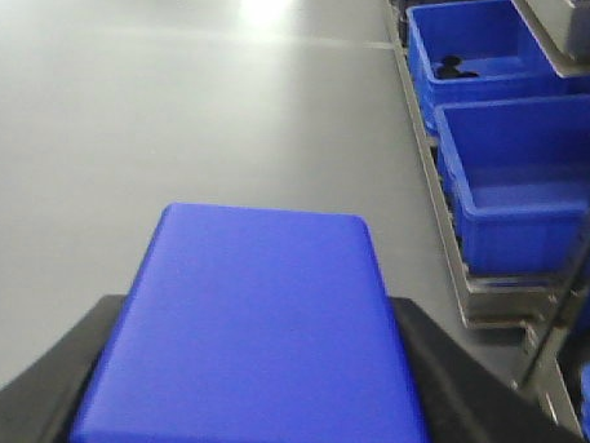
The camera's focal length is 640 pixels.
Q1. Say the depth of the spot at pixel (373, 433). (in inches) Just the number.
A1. 3

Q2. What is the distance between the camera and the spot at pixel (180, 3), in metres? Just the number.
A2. 2.56

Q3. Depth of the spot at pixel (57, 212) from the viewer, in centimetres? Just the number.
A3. 161

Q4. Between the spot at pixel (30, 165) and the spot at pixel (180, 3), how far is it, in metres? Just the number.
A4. 1.14

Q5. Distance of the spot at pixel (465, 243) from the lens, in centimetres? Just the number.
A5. 121

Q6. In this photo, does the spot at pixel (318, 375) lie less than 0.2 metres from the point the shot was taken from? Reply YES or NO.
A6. YES

